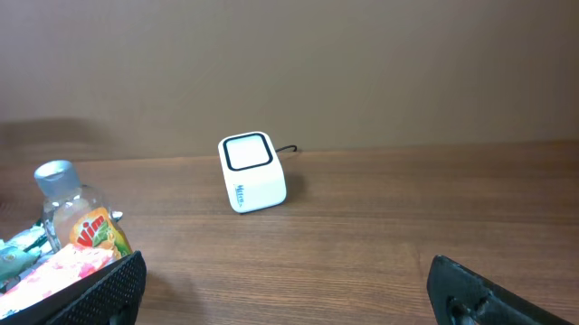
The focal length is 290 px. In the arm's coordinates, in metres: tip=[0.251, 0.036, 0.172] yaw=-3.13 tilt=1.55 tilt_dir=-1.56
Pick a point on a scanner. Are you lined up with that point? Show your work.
Scanner: pixel (251, 171)
Spot straight below the gripper: below the image
Error right in the image ≈ -0.069 m
Error up in the image ≈ 0.324 m
Image right, in the arm's axes = (cos(yaw), sin(yaw)) = (cos(-3.13), sin(-3.13)) = (-1.000, -0.012)
Image up, in the arm's axes = (-sin(yaw), cos(yaw)) = (0.012, -1.000)
Move = error right · image right + error up · image up = -0.069 · (-1.000, -0.012) + 0.324 · (0.012, -1.000) = (0.073, -0.323) m
Target = tip + move = (0.251, 0.036) + (0.073, -0.323) = (0.324, -0.287) m
Length of the move = √(0.073² + (-0.323)²) = 0.331 m
Lined up (within 0.02 m)? 0.331 ≥ 0.02, so no
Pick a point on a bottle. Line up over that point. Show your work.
Bottle: pixel (82, 221)
Spot straight below the gripper: below the image
Error right in the image ≈ -0.212 m
Error up in the image ≈ 0.160 m
Image right, in the arm's axes = (cos(yaw), sin(yaw)) = (cos(-3.13), sin(-3.13)) = (-1.000, -0.012)
Image up, in the arm's axes = (-sin(yaw), cos(yaw)) = (0.012, -1.000)
Move = error right · image right + error up · image up = -0.212 · (-1.000, -0.012) + 0.160 · (0.012, -1.000) = (0.214, -0.157) m
Target = tip + move = (0.251, 0.036) + (0.214, -0.157) = (0.465, -0.121) m
Length of the move = √(0.214² + (-0.157)²) = 0.265 m
Lined up before moving (within 0.02 m)? 0.265 ≥ 0.02, so no
